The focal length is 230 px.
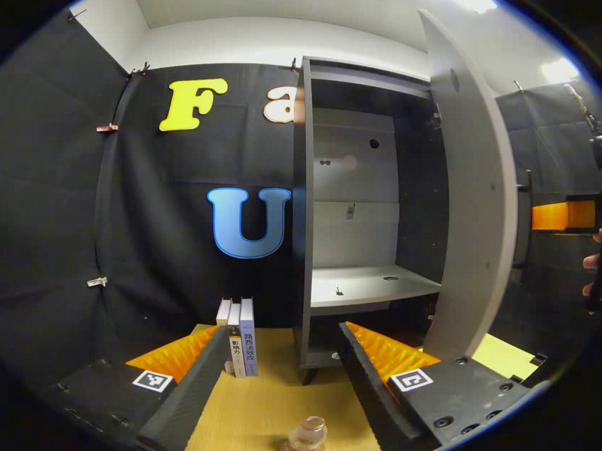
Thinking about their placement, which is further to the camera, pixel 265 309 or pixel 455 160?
pixel 265 309

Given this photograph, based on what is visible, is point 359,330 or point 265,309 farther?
point 265,309

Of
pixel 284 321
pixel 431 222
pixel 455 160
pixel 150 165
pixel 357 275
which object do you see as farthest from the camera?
pixel 284 321

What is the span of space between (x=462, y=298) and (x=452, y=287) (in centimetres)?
4.5

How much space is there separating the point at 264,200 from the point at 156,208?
430 mm

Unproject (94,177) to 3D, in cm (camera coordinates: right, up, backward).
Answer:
(-81.2, 21.0, -61.4)

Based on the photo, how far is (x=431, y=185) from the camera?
55.3cm

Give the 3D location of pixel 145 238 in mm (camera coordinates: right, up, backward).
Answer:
(-608, -65, -754)

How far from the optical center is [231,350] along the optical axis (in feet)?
1.599

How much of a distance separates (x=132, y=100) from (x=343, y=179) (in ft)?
3.335

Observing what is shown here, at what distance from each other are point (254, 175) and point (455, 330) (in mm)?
865

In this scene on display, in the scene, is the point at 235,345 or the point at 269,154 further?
the point at 269,154

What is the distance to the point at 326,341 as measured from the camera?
57.1 centimetres

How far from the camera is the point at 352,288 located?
53.7cm

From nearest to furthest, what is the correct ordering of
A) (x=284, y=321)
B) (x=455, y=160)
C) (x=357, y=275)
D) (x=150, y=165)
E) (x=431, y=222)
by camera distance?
(x=455, y=160)
(x=431, y=222)
(x=357, y=275)
(x=150, y=165)
(x=284, y=321)

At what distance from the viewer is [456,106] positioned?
0.383 m

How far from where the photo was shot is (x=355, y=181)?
727 millimetres

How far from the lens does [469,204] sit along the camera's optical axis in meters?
0.404

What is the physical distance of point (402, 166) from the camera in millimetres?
709

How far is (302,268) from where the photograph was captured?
466 millimetres

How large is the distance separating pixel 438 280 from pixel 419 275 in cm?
9.6

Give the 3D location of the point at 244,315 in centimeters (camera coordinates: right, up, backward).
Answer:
(-14.2, -26.4, -53.5)

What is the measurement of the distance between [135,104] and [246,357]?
47.22 inches
